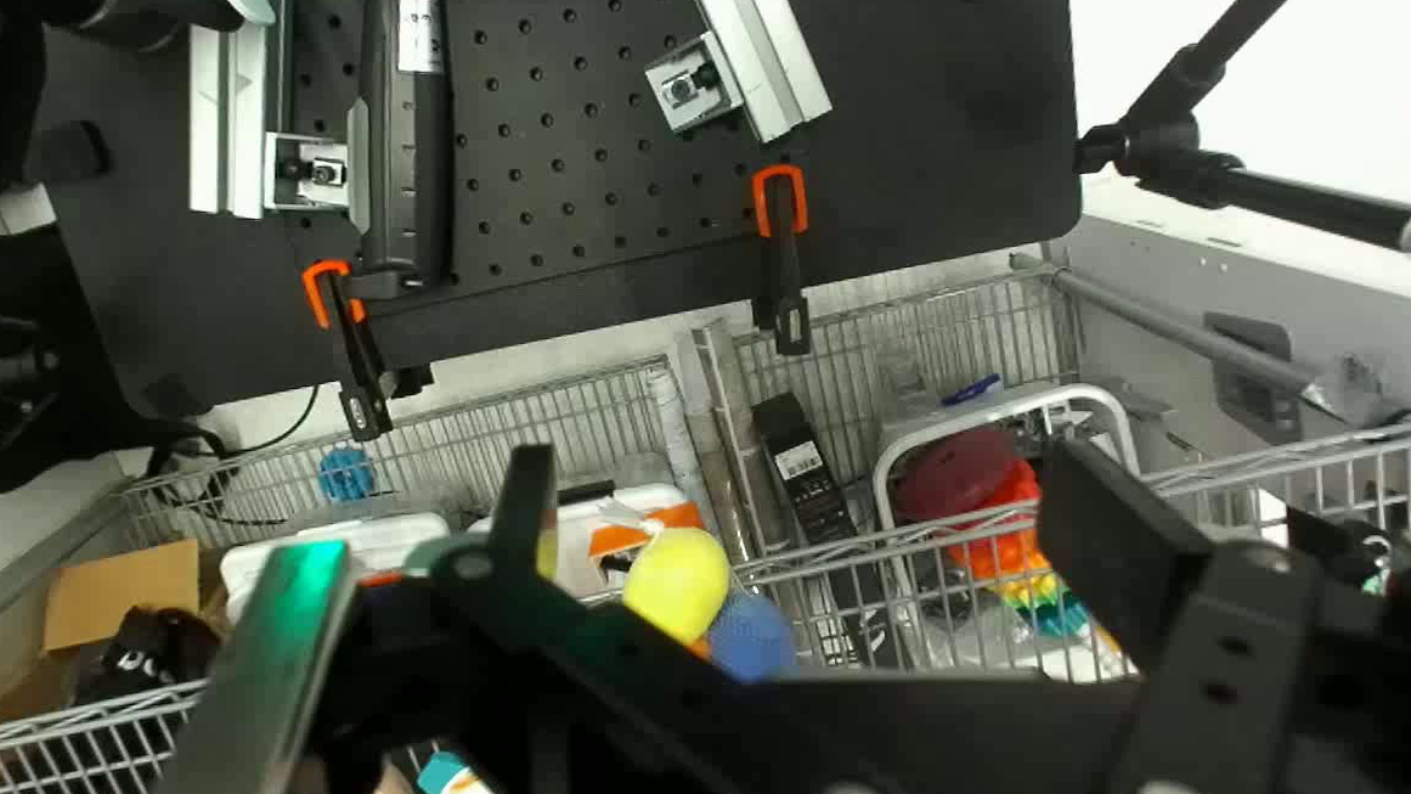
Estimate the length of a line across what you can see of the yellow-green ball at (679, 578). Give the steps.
Actual size ≈ 6.3 cm
Endpoints: (641, 553), (721, 606)
Size in pixels = √((721 − 641)² + (606 − 553)²) = 96 px
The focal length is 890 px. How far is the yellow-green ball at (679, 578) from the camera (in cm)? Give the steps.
Depth = focal length × actual size ÷ size in pixels = 890 × 6.3 ÷ 96 = 58.4 cm
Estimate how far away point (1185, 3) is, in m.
1.067
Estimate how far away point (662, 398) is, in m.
1.167
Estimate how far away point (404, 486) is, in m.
1.363
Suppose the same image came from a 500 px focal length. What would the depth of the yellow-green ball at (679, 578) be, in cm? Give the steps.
Depth = focal length × actual size ÷ size in pixels = 500 × 6.3 ÷ 96 = 32.8 cm
